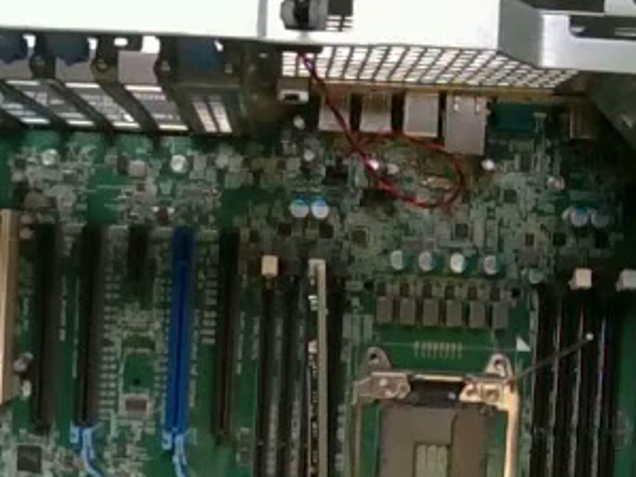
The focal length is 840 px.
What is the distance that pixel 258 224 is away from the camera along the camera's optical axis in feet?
1.247

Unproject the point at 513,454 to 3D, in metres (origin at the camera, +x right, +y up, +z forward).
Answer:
(0.088, -0.098, 0.382)

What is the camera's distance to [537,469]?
381 mm

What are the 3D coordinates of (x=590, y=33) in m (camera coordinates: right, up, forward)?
(0.079, 0.060, 0.252)

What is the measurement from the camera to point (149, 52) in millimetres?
270

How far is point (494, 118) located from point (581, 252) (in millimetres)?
73

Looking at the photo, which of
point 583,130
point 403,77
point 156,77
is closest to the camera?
point 156,77

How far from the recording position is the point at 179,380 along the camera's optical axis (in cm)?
36.6

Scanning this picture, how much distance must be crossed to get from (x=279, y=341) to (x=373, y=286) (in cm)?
4.9

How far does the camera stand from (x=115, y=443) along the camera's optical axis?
372 millimetres

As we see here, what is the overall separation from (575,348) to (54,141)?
253mm

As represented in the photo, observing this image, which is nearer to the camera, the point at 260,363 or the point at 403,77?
the point at 403,77

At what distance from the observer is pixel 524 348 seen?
1.262ft

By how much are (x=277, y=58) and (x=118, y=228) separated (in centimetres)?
11.4

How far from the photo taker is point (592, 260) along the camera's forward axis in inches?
15.23

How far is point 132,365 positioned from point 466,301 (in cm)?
15.4

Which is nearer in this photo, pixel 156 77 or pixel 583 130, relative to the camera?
pixel 156 77

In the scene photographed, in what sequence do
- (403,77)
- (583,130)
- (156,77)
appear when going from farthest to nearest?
1. (583,130)
2. (403,77)
3. (156,77)

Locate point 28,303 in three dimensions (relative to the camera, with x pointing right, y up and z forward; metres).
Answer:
(-0.132, -0.030, 0.373)

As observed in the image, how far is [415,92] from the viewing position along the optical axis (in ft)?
1.169

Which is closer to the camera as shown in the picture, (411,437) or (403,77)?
(403,77)

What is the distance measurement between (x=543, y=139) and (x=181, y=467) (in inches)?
8.64

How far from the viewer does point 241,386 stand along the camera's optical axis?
37.8 cm
